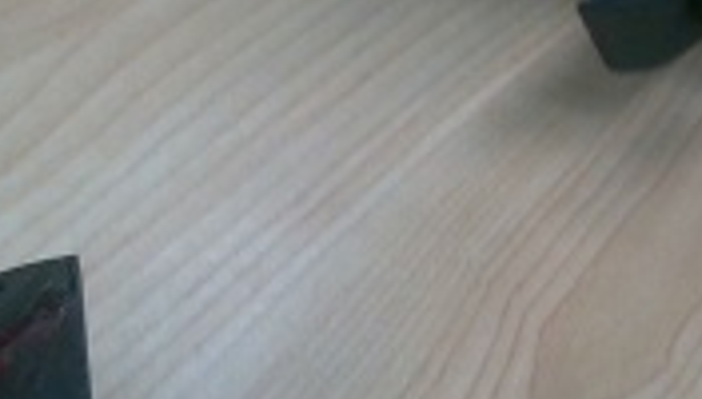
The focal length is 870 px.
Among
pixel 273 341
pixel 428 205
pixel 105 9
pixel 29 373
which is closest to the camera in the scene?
pixel 29 373

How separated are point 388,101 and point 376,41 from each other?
0.021m

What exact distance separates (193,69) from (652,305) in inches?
4.32

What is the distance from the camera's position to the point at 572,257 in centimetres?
17.5

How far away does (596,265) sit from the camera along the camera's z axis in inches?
6.88

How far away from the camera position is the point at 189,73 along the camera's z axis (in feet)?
0.640

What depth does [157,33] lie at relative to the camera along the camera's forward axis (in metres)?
0.202

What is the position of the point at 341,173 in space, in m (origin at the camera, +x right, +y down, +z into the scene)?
(-0.002, -0.005, 0.181)

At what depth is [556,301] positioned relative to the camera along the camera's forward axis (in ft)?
0.547

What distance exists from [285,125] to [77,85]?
0.147 ft

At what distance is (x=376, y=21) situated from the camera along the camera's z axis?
0.717ft

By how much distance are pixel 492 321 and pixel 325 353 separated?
0.108 ft

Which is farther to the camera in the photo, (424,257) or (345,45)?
(345,45)

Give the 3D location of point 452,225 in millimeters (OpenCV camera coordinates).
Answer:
(21, 6, 176)

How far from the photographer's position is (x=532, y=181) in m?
0.188

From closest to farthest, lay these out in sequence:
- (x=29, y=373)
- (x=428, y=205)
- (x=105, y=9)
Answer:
(x=29, y=373)
(x=428, y=205)
(x=105, y=9)

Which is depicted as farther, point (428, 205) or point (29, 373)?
point (428, 205)

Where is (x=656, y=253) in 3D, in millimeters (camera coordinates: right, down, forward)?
(63, 11, 179)

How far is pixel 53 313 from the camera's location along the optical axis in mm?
86

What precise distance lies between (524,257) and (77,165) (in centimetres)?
9.0

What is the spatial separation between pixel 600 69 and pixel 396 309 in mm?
96

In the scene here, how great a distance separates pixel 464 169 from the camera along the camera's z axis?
0.187 metres

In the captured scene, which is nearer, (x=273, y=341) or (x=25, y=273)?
(x=25, y=273)
